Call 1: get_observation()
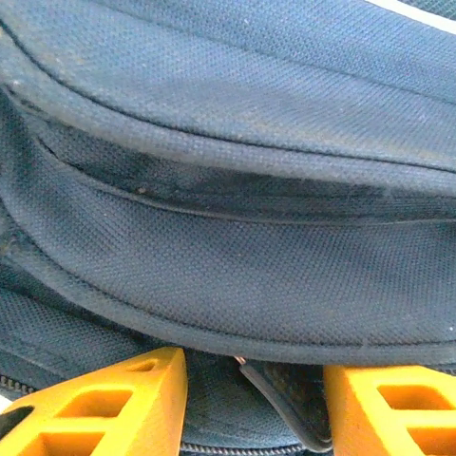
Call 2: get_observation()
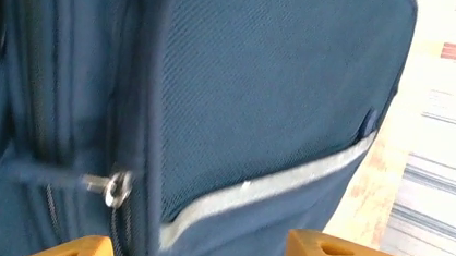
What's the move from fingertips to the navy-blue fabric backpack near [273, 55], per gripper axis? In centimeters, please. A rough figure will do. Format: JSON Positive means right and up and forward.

{"right_cm": 3, "up_cm": 1, "forward_cm": 11}

